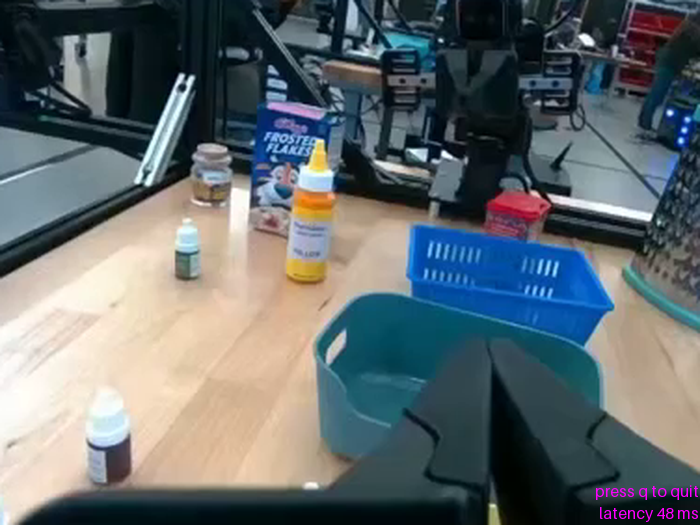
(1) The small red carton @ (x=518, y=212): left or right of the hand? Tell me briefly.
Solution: It's right for the small red carton @ (x=518, y=212).
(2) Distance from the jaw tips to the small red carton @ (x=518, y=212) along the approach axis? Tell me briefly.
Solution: Estimated 0.421 m.
